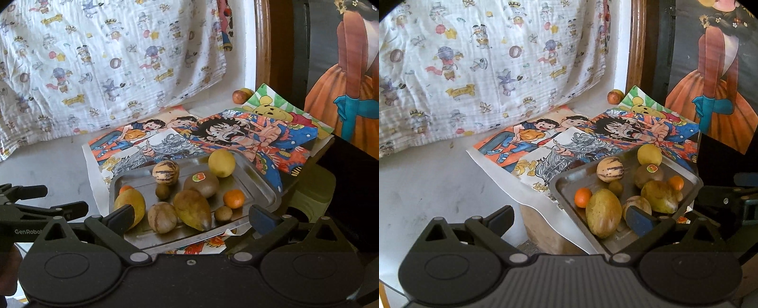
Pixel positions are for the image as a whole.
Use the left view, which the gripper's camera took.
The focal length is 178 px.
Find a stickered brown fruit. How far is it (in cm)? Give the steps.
Location: (201, 185)
Edges: (188, 177), (218, 188)
Size in the image = √((218 − 188)² + (188 − 177)²) = 32 px
Actual size ≈ 5.8 cm
Distance from the camera = focal length × actual size ÷ size in the image = 178 × 5.8 ÷ 32 = 32.3 cm
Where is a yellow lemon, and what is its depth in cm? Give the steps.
Location: (221, 163)
Edges: (218, 149), (225, 177)
Size in the image = √((225 − 218)² + (177 − 149)²) = 29 px
Actual size ≈ 6.1 cm
Distance from the camera = focal length × actual size ÷ size in the image = 178 × 6.1 ÷ 29 = 37.4 cm
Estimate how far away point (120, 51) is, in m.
0.427
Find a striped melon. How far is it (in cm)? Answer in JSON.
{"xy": [165, 175], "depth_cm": 33.3}
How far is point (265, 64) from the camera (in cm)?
64.3
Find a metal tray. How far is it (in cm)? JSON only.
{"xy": [260, 185], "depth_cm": 33.3}
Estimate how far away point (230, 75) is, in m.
0.734
